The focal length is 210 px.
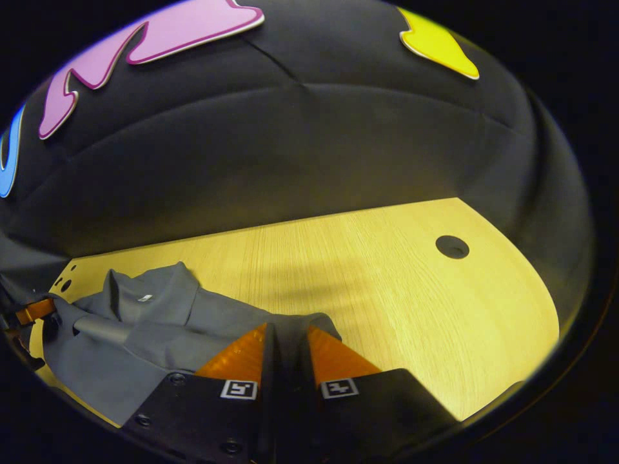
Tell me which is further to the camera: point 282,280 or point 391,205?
point 391,205

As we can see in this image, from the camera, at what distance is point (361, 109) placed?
19.6 centimetres

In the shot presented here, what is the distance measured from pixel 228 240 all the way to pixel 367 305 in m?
0.225

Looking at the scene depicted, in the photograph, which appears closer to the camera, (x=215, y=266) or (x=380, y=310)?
(x=380, y=310)

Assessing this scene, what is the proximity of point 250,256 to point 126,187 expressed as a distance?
0.219 m

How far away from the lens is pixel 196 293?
0.216m

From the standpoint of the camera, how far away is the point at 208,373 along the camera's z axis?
6.6cm

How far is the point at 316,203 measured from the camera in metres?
0.305

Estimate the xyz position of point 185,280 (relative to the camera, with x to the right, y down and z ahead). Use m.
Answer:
(-0.159, 0.072, 0.227)

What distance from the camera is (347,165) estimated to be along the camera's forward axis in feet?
0.847

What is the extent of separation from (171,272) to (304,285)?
0.184 metres

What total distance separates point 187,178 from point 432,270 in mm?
324

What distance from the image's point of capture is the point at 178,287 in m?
0.213

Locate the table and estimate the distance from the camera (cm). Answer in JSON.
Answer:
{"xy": [382, 283], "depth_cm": 20.4}

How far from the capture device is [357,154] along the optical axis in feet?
0.807

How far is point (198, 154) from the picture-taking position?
0.664 feet

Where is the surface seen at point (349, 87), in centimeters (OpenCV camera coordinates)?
(5.2, -17.8, 17.2)

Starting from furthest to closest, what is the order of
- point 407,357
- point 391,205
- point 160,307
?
point 391,205 > point 160,307 > point 407,357
